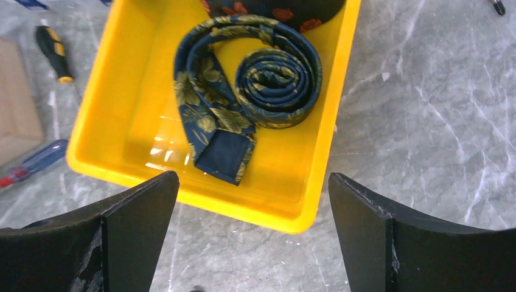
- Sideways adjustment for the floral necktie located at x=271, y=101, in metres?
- Right 0.013 metres
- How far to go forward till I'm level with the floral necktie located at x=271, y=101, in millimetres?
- 105 millimetres
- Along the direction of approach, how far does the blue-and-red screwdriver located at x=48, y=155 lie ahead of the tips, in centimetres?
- 11.4 centimetres
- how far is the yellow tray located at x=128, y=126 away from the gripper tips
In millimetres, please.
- 228 millimetres
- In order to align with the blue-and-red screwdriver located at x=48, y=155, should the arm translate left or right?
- Left
